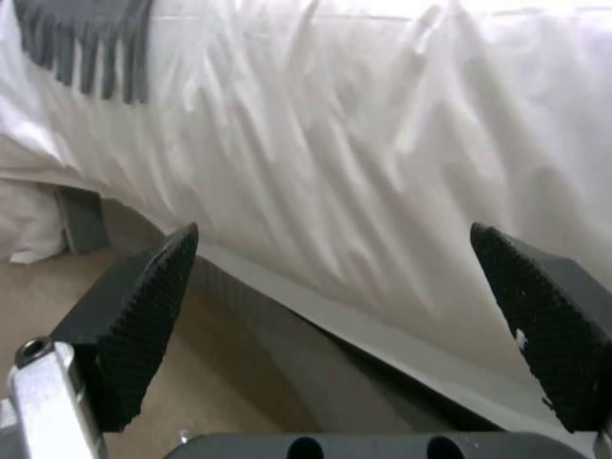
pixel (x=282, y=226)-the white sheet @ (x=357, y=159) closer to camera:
The white sheet @ (x=357, y=159)
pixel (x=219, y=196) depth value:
42cm
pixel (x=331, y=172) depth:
34cm
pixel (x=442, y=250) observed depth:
29cm
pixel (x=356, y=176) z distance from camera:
33cm
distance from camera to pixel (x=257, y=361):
68cm
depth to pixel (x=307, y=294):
41cm
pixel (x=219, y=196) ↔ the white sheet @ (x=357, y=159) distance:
19cm
